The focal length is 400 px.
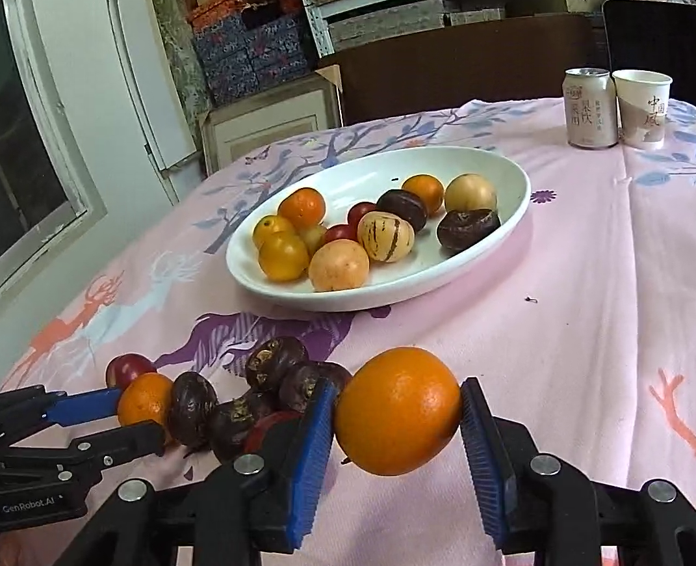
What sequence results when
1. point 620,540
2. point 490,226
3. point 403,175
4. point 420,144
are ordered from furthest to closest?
point 420,144
point 403,175
point 490,226
point 620,540

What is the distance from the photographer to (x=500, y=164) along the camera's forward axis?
326mm

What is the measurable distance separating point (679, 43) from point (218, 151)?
163.2 centimetres

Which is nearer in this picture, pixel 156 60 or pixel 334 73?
pixel 334 73

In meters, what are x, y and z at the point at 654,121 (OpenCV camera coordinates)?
(0.324, -0.179, 0.312)

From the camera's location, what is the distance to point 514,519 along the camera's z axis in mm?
61

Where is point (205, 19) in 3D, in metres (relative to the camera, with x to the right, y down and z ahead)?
(-0.645, -1.103, 1.356)

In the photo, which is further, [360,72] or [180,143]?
[180,143]

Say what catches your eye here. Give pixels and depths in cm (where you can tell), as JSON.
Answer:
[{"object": "paper cup", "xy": [645, 107], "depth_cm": 30.7}, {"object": "drink can", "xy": [589, 107], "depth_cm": 34.7}, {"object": "white plate", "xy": [500, 224]}]

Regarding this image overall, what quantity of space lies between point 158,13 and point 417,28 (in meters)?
1.063

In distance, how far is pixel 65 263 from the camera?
111.5 cm

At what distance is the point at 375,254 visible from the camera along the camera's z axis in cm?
27.3

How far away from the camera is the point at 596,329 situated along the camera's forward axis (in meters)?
0.185

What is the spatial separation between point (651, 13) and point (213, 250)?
1.163 meters

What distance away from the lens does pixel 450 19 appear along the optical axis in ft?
3.415

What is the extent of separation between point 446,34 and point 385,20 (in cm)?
22.6

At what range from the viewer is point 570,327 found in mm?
194

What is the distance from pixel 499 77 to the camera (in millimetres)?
1015
